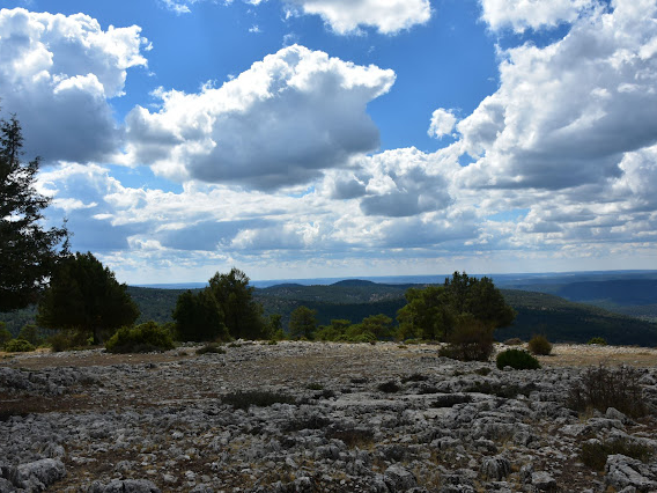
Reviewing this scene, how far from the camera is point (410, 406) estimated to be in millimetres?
12168

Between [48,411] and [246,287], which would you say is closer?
[48,411]

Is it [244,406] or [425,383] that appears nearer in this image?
[244,406]

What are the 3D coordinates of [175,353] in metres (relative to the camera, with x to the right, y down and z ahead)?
(-10.59, 7.42, 32.04)

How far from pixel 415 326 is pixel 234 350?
34957mm

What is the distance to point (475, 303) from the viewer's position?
51338mm

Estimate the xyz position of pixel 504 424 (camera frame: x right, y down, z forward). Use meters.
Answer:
(3.62, 3.65, 9.42)

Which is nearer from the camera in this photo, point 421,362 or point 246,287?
point 421,362

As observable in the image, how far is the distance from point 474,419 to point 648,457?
3413 mm

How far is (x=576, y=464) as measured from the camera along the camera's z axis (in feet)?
24.6

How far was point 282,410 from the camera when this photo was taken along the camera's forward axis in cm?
1202

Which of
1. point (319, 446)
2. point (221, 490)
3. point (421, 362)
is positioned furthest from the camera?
point (421, 362)

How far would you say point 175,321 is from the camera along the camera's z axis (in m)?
52.2

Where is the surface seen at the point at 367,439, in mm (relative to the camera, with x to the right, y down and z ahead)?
(766, 3791, 9060)

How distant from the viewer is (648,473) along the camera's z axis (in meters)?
6.66

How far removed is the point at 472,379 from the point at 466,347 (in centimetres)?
993

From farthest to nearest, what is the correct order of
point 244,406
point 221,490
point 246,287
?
1. point 246,287
2. point 244,406
3. point 221,490

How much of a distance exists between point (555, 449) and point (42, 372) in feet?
62.3

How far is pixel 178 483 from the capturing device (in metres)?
7.17

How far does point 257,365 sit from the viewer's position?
25403mm

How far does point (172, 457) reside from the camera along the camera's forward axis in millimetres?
8414

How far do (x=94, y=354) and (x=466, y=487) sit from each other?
32.1 metres

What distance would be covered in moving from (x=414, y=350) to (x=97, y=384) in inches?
914
